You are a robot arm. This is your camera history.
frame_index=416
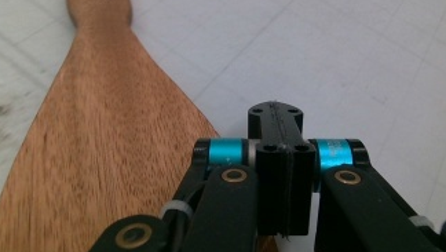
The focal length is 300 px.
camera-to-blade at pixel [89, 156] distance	101 millimetres.
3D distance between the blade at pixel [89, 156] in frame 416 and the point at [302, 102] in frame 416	83 millimetres.
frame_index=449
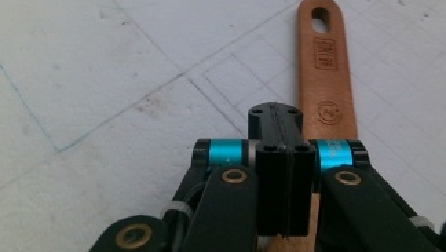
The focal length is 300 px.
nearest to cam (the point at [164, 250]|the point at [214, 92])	The point at [164, 250].
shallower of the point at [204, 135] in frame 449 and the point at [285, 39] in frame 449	The point at [204, 135] in frame 449.
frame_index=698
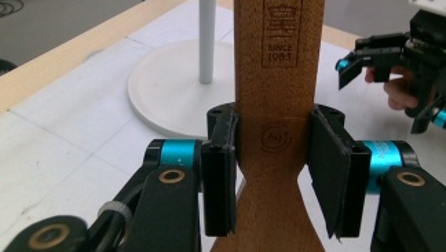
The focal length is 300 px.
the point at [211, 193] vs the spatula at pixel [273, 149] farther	The spatula at pixel [273, 149].
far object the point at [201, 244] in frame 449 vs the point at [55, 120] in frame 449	The point at [55, 120] in frame 449.
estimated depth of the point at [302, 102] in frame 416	124 millimetres.
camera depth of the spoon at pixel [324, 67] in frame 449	143 millimetres.
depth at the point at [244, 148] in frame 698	99 millimetres.
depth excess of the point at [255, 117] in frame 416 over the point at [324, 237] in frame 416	21 millimetres.
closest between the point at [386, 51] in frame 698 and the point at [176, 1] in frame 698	The point at [386, 51] in frame 698.
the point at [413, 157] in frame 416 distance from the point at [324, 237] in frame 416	74 millimetres.
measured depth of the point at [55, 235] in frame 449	114 millimetres.
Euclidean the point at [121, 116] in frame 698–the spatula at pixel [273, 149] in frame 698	311 millimetres.
